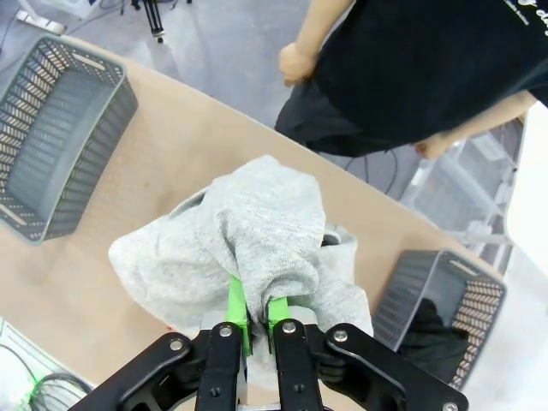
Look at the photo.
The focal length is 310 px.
1. How far from the camera would you say the surface at 487,222 is?
5.1 feet.
2. How far into the scene is the surface at 452,80, counting from the camera?
It's 1.2 feet away.
3. Which one is more in the foreground, the surface at 170,104 or the surface at 111,14?
That's the surface at 170,104.
4. The surface at 488,382 is how far from the camera?
4.1 feet from the camera.
5. I'm wondering how far the surface at 488,382 is from the surface at 380,181.
My estimate is 4.3 feet.
6. Distance of the surface at 380,181 from the lens?
I'd estimate 5.0 feet.
7. Tell me the distance between the camera and the surface at 468,384.
Roughly 4.5 feet.
